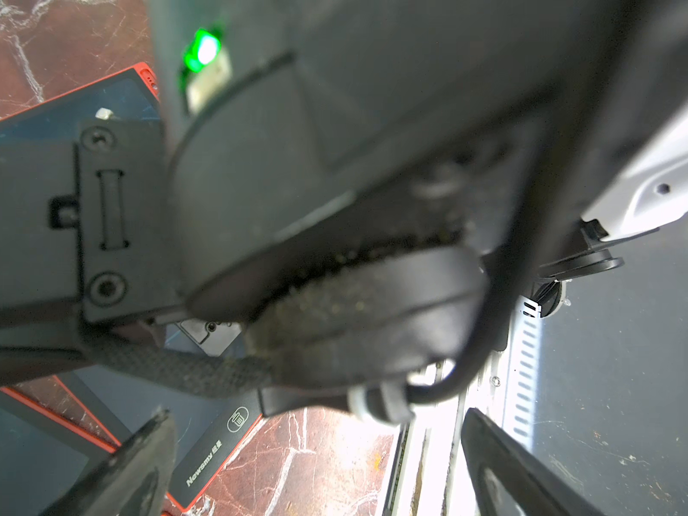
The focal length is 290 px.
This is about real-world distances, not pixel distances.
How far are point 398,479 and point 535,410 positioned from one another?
0.543ft

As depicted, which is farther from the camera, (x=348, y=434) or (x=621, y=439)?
(x=621, y=439)

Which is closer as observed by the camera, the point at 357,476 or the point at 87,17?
the point at 357,476

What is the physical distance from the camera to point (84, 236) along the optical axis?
61 mm

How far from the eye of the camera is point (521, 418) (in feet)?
1.05

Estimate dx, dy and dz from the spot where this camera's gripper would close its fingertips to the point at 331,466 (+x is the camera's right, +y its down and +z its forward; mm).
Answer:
(-4, 127, 168)

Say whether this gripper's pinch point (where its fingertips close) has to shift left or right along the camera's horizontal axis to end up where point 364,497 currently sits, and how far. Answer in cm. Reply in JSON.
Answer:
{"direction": "right", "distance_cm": 2.6}

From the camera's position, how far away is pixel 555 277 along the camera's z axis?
26.3 cm

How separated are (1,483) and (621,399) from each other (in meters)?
0.59

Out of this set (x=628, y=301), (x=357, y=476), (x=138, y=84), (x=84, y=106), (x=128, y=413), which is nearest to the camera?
(x=128, y=413)

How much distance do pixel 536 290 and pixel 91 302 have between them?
1.389 ft

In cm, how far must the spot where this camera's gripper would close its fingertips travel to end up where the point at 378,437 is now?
22.0

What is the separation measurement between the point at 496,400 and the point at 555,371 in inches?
3.35

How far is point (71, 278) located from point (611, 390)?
0.49 m

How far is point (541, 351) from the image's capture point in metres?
0.35

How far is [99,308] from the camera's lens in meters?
0.06

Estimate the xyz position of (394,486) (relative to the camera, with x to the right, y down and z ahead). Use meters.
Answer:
(0.045, 0.199, 0.274)

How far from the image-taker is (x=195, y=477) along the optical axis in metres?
0.23

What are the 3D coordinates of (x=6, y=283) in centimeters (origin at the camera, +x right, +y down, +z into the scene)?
(-7.0, 0.5, 5.3)

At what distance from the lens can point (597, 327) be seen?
378 mm

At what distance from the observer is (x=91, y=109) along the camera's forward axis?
28.8 centimetres

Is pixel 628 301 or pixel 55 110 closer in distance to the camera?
pixel 55 110

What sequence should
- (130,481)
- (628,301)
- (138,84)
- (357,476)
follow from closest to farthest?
(130,481), (357,476), (138,84), (628,301)

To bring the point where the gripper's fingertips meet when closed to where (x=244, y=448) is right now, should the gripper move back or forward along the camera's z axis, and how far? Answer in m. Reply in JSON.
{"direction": "forward", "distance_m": 0.153}

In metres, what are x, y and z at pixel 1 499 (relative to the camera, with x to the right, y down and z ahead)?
(-0.255, 0.168, 0.192)

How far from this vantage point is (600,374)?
0.36 meters

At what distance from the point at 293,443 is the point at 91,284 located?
25.1 cm
